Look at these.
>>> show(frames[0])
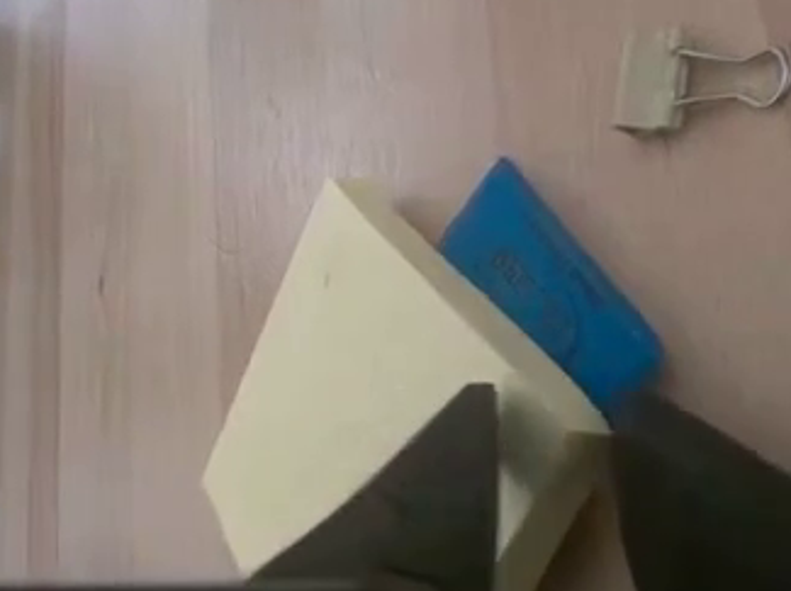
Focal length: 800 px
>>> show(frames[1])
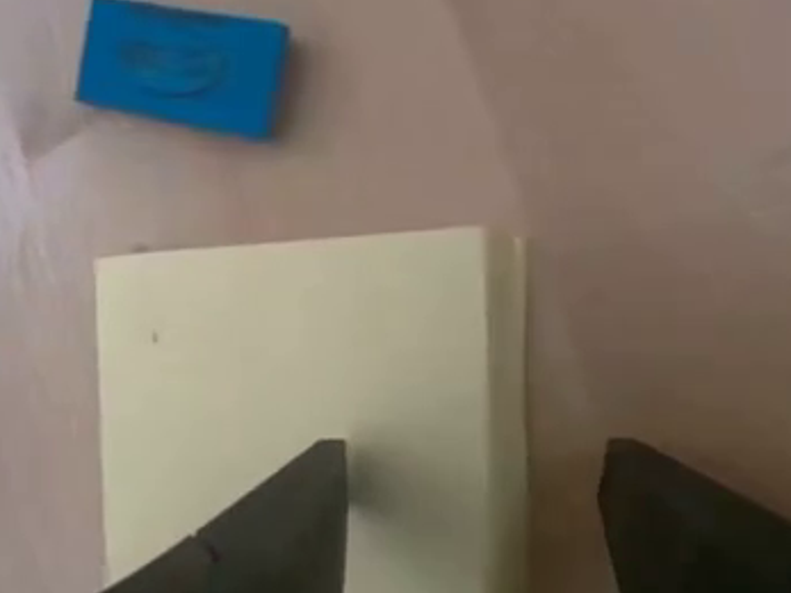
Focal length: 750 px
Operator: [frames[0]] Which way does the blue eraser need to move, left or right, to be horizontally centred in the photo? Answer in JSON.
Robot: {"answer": "left"}
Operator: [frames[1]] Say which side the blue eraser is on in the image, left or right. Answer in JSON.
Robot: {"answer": "left"}
